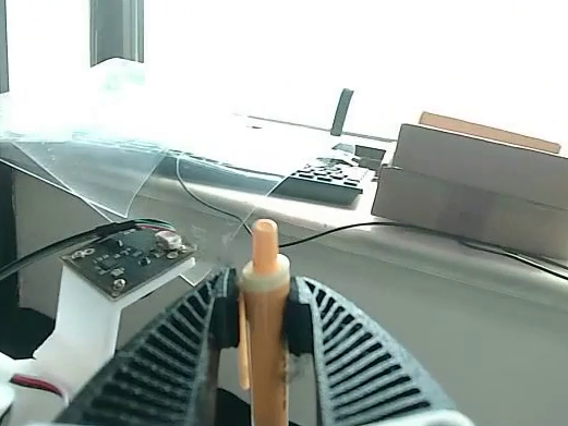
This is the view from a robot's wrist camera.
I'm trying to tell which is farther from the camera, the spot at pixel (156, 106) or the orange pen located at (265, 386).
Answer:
spot at pixel (156, 106)
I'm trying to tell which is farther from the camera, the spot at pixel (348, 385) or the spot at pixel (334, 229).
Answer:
spot at pixel (334, 229)
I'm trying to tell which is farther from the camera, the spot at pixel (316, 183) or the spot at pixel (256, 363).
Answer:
spot at pixel (316, 183)
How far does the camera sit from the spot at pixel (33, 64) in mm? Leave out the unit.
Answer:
773
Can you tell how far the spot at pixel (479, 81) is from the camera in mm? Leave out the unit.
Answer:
692
